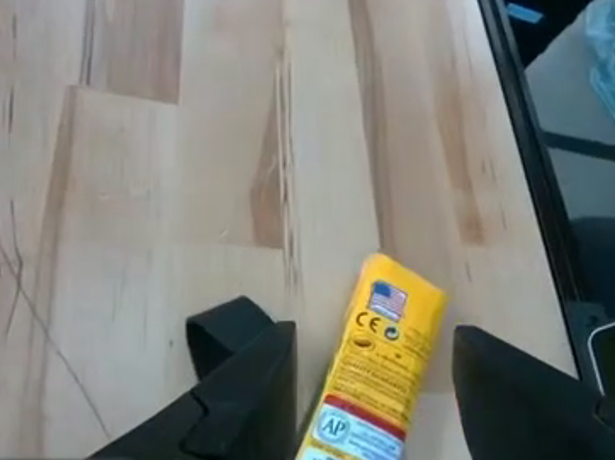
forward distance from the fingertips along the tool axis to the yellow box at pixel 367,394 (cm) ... 6.6
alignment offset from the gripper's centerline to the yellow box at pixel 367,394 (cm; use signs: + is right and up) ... (0.5, -5.3)
